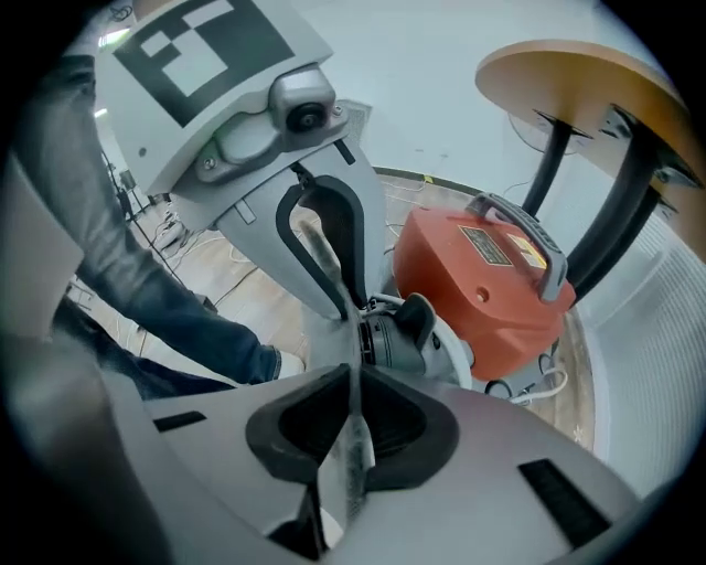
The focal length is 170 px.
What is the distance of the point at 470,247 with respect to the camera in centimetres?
13.7

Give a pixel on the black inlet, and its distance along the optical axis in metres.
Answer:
(403, 330), 0.129 metres

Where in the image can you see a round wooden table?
[573,78]

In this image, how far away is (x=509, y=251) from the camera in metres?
0.145

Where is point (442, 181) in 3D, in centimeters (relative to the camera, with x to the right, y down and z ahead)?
(92.4, -108.6, 148.9)

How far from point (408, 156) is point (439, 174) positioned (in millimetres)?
380

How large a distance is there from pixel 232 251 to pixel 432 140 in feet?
6.406

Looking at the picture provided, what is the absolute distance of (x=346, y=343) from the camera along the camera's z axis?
11.4 cm

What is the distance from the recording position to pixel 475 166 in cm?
122.7

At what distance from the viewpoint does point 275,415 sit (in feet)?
0.122

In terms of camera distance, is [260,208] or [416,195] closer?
[260,208]

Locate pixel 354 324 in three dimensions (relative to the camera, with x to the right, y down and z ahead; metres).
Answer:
(-0.001, 0.030, 0.117)

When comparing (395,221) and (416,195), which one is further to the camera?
(416,195)

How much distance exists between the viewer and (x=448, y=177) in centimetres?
143.7

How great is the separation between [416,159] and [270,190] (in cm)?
195.8

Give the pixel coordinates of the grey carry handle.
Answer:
[536, 233]

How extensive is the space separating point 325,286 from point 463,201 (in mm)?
1765

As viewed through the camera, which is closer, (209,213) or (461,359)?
(209,213)

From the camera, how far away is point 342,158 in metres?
0.101

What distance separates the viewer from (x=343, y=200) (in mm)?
110
